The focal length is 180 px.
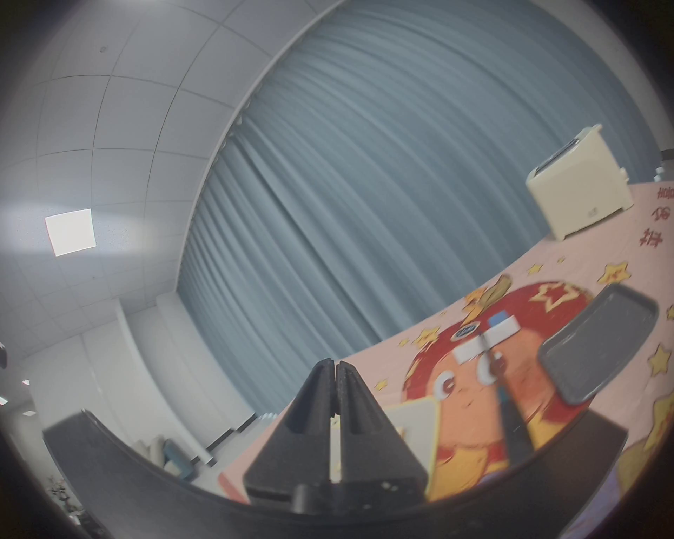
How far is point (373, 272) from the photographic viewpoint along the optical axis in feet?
3.52

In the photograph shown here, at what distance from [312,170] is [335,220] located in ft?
1.22

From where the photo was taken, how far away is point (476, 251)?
795 mm

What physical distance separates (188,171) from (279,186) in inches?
50.28

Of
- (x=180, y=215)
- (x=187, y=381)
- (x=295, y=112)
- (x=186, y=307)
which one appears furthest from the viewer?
(x=186, y=307)

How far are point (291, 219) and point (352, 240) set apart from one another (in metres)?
0.47

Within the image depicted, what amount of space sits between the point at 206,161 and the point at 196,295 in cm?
197.3

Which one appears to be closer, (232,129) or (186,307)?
(232,129)

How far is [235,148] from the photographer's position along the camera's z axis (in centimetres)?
139.4

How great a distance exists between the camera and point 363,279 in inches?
43.75

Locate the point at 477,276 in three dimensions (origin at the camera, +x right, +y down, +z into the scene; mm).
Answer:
(743, 39, 811)

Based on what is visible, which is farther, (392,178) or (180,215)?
(180,215)

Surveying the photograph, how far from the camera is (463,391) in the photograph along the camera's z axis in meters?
0.20

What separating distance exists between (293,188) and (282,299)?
88.1 centimetres

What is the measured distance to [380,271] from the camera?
1.05 metres

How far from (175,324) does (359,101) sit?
12.917ft

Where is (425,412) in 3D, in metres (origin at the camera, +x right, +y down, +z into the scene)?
(0.134, 0.216, 0.212)

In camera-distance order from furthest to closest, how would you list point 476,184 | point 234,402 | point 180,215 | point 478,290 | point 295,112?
1. point 234,402
2. point 180,215
3. point 295,112
4. point 476,184
5. point 478,290

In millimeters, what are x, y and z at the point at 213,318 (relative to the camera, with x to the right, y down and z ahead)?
(-1759, 708, 2257)

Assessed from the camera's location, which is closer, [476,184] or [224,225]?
[476,184]

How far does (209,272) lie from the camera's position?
2016 mm

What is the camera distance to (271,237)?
136.6 centimetres

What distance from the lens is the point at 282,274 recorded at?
1.40m
